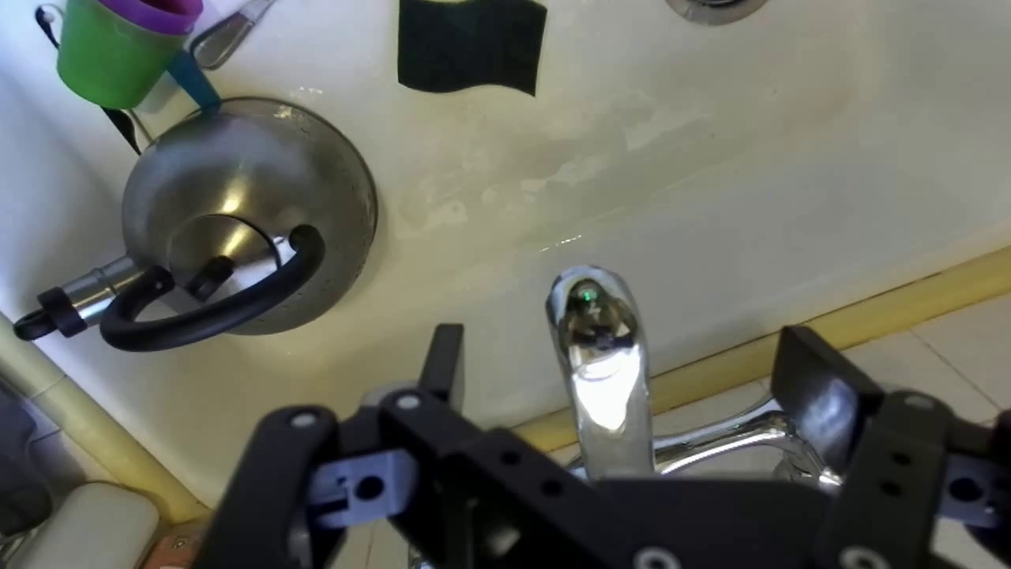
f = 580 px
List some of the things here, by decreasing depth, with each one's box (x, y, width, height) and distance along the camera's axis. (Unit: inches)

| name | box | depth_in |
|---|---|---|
| black utensil | [35, 6, 106, 149] | 19.1 |
| metal utensil | [191, 0, 85, 70] | 18.5 |
| white soap bar | [10, 483, 149, 86] | 17.1 |
| green plastic cup | [57, 0, 129, 109] | 16.4 |
| stainless steel kettle | [14, 98, 363, 253] | 16.1 |

